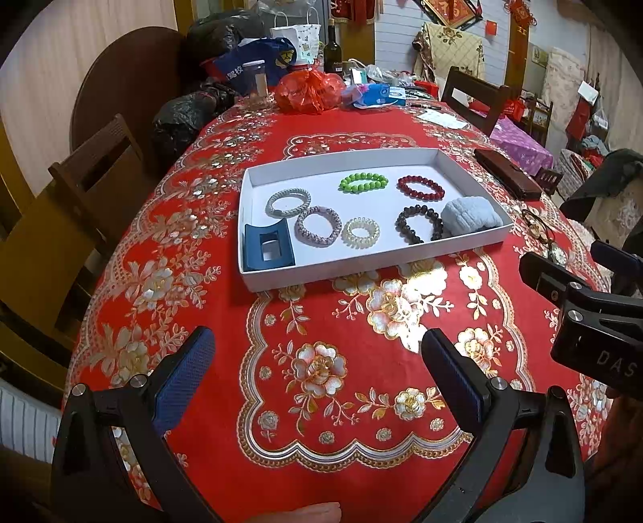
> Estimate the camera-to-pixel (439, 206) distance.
31.7 centimetres
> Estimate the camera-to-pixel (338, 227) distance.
28.8 centimetres
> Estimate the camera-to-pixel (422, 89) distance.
83.8 centimetres
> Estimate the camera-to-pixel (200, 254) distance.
29.0 centimetres
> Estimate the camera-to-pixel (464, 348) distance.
19.3 centimetres
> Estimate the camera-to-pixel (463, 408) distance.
6.4 centimetres
